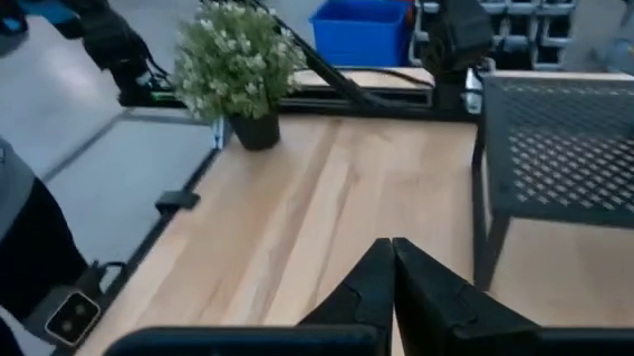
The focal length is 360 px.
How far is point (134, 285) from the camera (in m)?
0.42
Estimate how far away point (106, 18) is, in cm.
61.2
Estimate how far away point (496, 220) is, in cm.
30.1
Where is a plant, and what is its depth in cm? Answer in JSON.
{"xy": [239, 60], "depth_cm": 44.8}
